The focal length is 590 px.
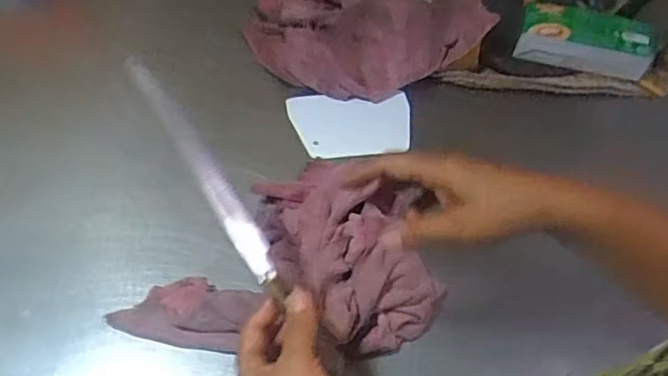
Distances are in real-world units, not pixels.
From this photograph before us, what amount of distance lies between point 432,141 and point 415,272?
11.36 inches

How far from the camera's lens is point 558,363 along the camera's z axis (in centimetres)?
58.2

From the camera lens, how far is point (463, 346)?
1.909 feet

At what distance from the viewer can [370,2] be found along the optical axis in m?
0.748

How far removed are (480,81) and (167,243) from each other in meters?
0.430

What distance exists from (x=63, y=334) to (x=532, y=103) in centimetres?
60.1

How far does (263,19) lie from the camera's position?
816 millimetres

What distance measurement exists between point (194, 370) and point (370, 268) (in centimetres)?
18.9

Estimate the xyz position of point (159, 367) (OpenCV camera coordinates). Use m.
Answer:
(-0.162, 0.167, 0.540)

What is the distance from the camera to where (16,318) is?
1.813 ft

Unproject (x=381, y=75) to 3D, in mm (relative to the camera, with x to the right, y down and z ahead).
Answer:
(59, -140, 746)

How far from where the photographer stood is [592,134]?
804 millimetres

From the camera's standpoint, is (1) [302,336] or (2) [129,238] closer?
(1) [302,336]

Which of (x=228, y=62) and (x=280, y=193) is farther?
(x=228, y=62)

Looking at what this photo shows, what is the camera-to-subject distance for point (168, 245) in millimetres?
612

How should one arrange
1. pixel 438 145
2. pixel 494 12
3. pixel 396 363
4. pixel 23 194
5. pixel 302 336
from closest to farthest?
pixel 302 336 < pixel 396 363 < pixel 23 194 < pixel 494 12 < pixel 438 145

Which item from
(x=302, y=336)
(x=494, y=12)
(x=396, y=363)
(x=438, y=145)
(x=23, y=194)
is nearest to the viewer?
(x=302, y=336)

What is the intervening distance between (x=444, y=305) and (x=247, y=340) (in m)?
0.243

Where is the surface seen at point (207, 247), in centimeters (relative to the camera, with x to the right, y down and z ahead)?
(-13.1, 6.2, 60.6)

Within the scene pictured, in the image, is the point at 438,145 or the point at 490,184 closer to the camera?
the point at 490,184

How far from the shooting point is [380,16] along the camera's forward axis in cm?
74.2

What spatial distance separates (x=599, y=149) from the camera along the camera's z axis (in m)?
0.821

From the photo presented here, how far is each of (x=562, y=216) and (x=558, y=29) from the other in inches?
16.52
